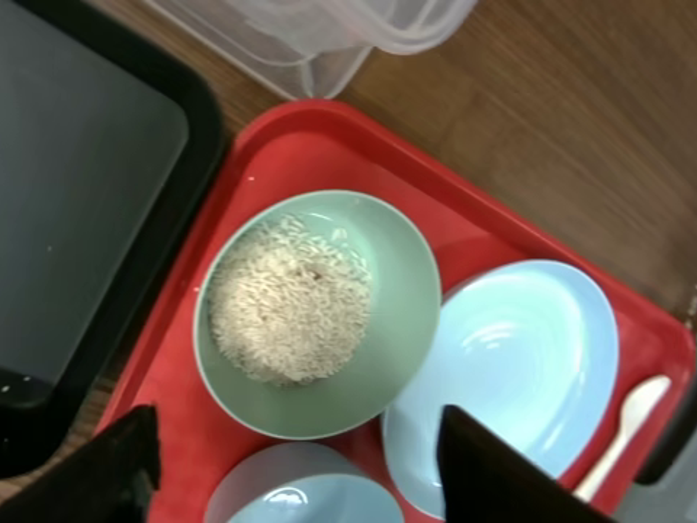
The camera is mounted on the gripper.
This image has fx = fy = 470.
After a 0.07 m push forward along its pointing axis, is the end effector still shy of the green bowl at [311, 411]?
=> yes
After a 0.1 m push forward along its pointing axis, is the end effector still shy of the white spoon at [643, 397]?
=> yes
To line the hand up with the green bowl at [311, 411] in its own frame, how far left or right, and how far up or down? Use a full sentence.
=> In the end effector's frame, pointing the fingers straight at the green bowl at [311, 411] calls for a shift of 0.6 cm to the right and 10.4 cm down.
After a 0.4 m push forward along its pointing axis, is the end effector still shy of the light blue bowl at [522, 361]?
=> no
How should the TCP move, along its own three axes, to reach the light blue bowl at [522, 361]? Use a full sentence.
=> In the end effector's own frame, reaching the light blue bowl at [522, 361] takes a move of 15.0 cm to the right, 12.8 cm down and 18.6 cm forward.
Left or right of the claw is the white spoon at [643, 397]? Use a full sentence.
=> To reach the white spoon at [643, 397], the hand has to go right.
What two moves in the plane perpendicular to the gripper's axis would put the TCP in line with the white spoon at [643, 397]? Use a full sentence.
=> To line the gripper up with the white spoon at [643, 397] in its own frame, it should move 26.8 cm to the right and 18.2 cm down.
